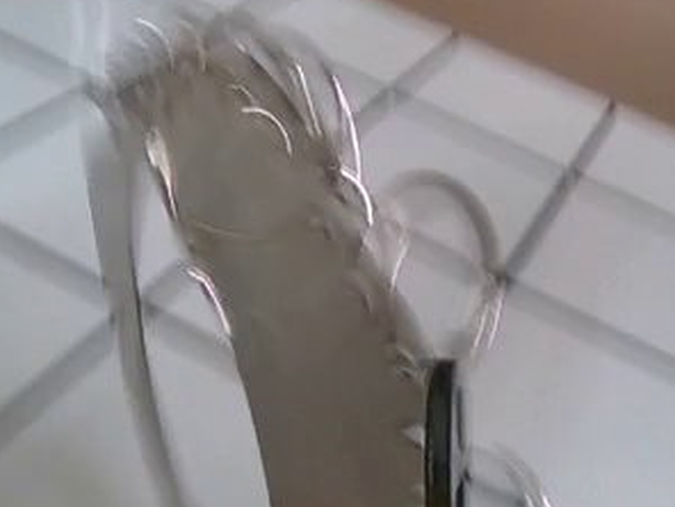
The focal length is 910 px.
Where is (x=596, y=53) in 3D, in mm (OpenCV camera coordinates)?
(167, -129, 569)

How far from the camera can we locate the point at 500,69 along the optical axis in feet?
1.656

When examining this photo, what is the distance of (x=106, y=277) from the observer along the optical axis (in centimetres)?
31.4

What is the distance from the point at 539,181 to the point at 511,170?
0.047 feet

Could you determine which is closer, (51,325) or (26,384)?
(26,384)

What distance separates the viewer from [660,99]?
562mm

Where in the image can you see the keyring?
[128,361]

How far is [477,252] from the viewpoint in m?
0.371

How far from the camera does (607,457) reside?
0.298m

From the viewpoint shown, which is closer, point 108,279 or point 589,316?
point 108,279

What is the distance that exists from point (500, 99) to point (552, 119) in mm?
30

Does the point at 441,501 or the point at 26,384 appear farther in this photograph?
the point at 26,384

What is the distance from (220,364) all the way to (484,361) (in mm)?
94

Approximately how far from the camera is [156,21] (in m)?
0.469

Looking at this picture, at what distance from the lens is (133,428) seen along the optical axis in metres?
0.276

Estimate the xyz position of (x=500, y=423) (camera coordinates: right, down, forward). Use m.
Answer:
(0.056, 0.058, 0.302)

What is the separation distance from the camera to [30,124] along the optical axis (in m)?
0.383

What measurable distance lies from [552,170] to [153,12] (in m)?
0.219
